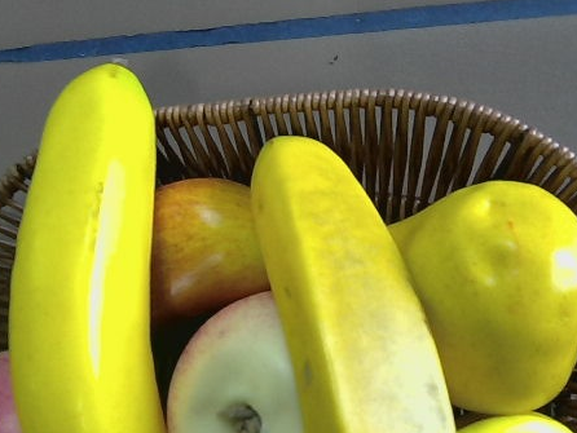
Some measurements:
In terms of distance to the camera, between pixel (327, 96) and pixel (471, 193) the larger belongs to pixel (327, 96).
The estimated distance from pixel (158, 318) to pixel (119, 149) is 63 mm.
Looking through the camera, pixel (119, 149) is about 207 mm away.
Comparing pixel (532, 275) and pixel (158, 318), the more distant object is pixel (158, 318).
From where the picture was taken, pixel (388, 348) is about 163 mm away.
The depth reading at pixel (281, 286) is 182 mm.
